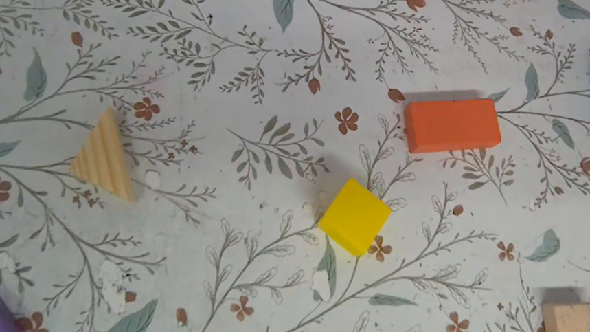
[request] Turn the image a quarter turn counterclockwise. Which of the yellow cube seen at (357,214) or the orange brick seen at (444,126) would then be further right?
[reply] The yellow cube.
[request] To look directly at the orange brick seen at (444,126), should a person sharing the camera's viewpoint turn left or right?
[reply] Right.
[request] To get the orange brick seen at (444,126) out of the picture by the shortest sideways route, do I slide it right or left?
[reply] Right.
